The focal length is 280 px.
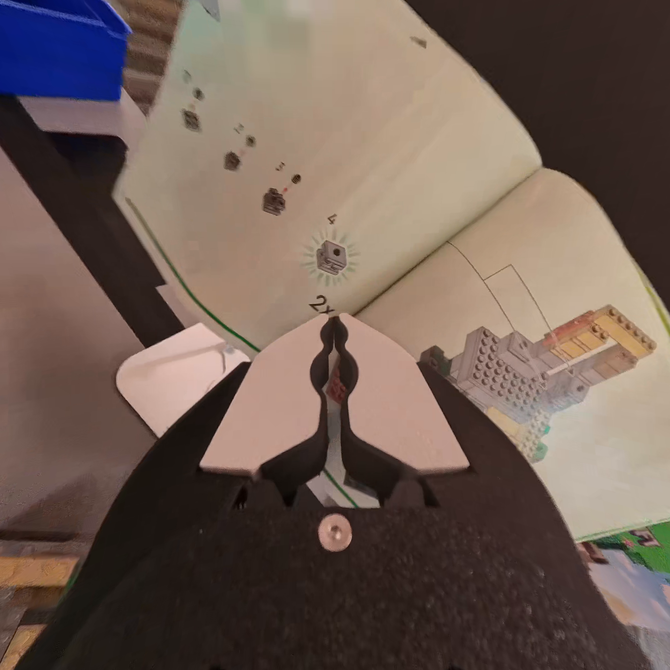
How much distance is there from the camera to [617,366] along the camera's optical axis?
0.418ft

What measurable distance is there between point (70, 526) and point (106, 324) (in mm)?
184

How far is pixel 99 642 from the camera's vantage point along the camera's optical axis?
1.51 inches

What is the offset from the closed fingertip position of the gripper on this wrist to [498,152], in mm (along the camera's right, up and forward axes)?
(75, 75, -15)

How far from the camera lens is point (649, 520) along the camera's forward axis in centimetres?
15.1

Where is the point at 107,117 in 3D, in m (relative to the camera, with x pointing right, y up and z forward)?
(-0.343, 0.328, 0.423)

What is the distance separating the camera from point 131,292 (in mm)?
330

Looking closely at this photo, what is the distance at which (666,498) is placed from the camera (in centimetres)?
14.4

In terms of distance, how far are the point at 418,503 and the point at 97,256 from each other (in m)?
0.420

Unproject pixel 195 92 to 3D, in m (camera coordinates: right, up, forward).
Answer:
(-0.081, 0.140, 0.163)

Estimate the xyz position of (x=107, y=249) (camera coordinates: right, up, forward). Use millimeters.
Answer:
(-273, 103, 338)

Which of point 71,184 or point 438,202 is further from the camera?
point 71,184

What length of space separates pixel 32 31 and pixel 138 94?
1.608 metres

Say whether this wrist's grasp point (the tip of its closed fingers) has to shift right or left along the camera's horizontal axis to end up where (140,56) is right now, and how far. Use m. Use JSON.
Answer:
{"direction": "left", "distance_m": 1.120}

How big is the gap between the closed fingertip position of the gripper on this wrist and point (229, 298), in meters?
0.067

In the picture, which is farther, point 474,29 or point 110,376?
point 110,376

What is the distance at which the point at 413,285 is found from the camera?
15.0 centimetres

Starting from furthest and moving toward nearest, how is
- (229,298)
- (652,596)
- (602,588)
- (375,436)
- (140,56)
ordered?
(140,56)
(602,588)
(652,596)
(229,298)
(375,436)

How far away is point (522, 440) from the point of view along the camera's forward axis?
0.144 meters

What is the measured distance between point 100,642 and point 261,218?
15.9 centimetres

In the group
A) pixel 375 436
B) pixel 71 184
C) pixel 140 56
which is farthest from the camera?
pixel 140 56

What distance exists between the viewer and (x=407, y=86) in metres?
0.134

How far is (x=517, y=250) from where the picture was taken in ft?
0.417

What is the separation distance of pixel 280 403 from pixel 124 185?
208mm

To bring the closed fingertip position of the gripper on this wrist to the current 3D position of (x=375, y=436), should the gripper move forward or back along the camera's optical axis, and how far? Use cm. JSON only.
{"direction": "back", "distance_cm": 7.3}

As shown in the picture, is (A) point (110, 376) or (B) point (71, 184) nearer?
(A) point (110, 376)

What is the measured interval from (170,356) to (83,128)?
0.364 meters
